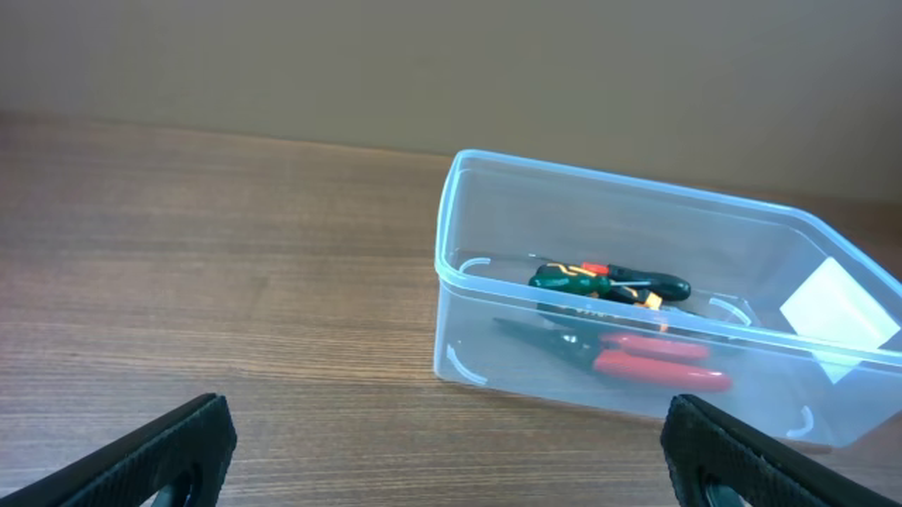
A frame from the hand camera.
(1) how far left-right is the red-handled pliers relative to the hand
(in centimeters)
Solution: Looks like 9.8cm right.
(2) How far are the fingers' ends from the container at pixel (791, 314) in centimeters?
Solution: Estimated at 40.8cm.
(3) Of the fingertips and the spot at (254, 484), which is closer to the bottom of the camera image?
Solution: The spot at (254, 484) is nearer the bottom of the camera image than the fingertips.
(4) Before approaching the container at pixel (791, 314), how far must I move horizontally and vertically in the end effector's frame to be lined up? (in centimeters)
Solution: Move the gripper 28.7cm right and 14.2cm down.
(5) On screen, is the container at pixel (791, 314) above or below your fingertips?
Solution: In the picture, the container at pixel (791, 314) is above the fingertips.
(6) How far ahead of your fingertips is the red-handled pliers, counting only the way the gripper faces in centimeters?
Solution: Around 14.8cm forward.
